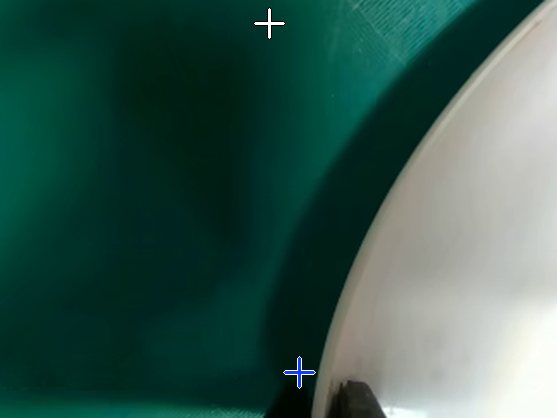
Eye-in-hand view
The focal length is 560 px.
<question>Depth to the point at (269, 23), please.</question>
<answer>The point at (269, 23) sits about 8.4 centimetres away.</answer>
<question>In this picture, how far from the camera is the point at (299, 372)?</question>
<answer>About 9.8 centimetres.</answer>
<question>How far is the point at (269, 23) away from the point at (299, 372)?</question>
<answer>About 5.9 centimetres.</answer>
